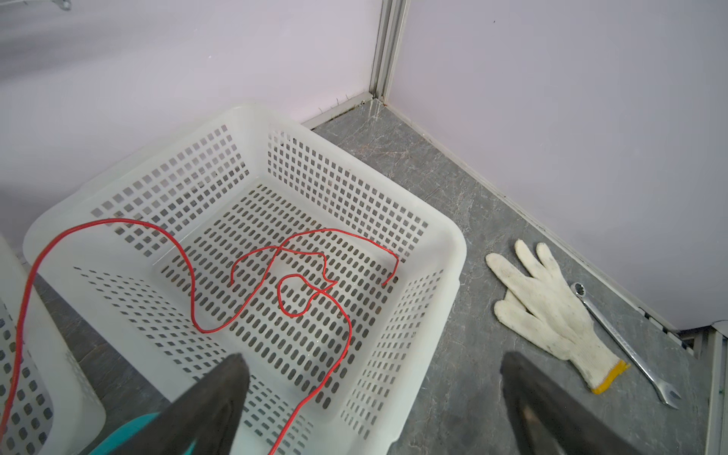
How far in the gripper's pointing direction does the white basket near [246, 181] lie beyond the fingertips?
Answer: roughly 314mm
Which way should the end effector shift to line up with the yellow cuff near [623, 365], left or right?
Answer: right
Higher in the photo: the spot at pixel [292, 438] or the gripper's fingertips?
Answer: the gripper's fingertips
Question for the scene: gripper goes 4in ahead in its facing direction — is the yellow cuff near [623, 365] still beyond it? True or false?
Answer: true
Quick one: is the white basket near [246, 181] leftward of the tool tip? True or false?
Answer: true
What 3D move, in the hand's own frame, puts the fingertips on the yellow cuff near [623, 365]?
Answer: 342mm right, 223mm down, 159mm forward
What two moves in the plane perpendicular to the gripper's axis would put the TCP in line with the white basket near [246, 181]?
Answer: 180mm left, 32mm down
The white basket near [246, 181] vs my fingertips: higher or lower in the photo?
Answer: higher
